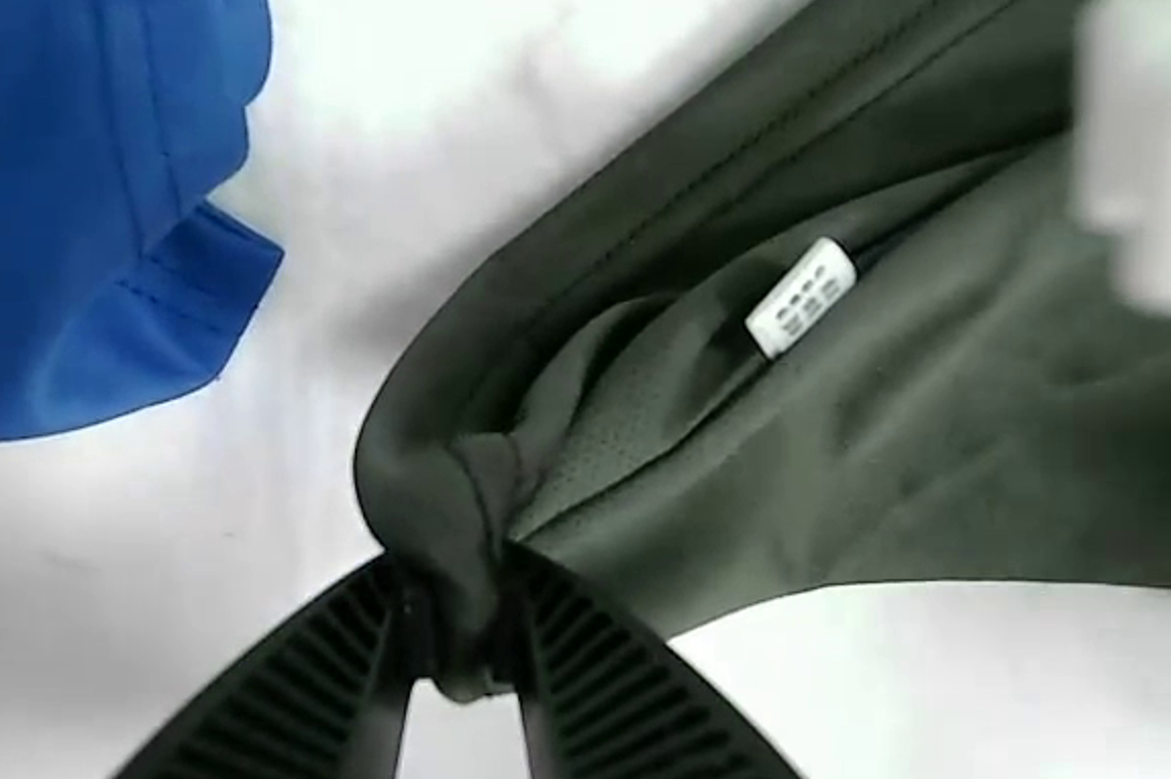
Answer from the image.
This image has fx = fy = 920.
Based on the photo, the length of the white label at x=802, y=294 is estimated at 1.9 centimeters.
Of the blue shirt at x=31, y=147 and the white label at x=802, y=294, the one farther from the camera is the white label.
The straight-line distance between the blue shirt at x=31, y=147 and the white label at x=802, y=294 is 11.6 centimeters.
